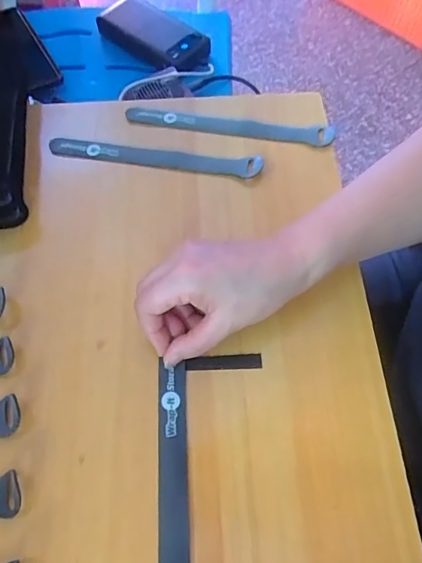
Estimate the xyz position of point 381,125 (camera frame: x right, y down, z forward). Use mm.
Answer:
(461, -423, 1214)

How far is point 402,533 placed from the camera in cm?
27.9

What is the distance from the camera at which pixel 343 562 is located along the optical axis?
27.5 centimetres

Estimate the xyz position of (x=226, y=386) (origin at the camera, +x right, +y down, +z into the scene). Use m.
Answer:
(0.011, 0.076, 0.322)

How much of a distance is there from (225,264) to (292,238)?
2.18 inches

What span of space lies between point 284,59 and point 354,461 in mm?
1366

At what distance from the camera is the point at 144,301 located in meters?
0.306

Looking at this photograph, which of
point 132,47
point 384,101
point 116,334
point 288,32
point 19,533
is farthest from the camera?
point 288,32

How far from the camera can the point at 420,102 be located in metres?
1.304

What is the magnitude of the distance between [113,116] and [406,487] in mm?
413

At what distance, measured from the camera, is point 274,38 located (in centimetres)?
147.5

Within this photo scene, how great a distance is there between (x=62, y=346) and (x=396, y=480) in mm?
252

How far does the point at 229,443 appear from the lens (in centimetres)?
30.6

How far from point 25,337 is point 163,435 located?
135mm

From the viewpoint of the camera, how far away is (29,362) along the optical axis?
1.110 feet

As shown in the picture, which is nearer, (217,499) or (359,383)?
(217,499)

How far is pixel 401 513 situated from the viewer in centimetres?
28.5

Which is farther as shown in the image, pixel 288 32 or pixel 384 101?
pixel 288 32

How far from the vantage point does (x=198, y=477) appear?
296mm

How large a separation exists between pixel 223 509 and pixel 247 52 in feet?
4.707

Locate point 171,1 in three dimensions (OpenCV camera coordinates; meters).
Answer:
(-0.173, -1.218, 1.952)

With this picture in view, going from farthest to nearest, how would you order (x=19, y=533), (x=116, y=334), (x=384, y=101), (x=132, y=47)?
(x=384, y=101) → (x=132, y=47) → (x=116, y=334) → (x=19, y=533)

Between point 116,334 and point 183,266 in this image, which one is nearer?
point 183,266
